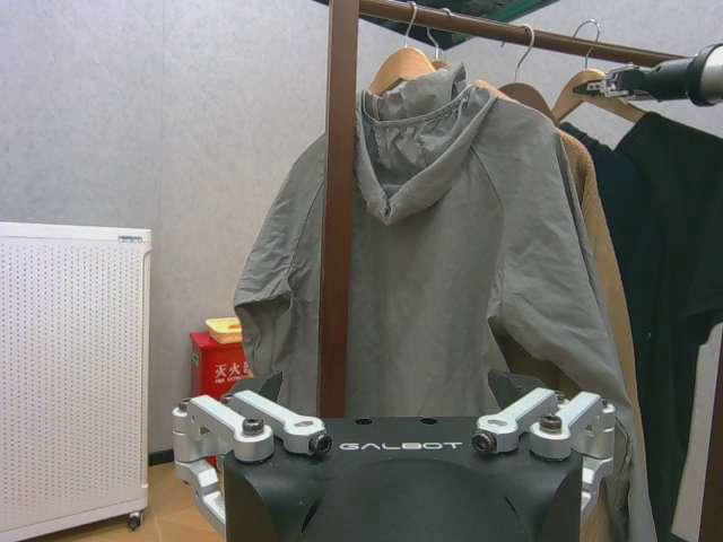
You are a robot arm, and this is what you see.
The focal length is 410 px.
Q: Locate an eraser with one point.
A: no eraser in view
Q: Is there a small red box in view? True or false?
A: true
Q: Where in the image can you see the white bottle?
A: white bottle not visible
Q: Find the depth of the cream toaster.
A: cream toaster not found
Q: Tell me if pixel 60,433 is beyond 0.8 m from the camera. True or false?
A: true
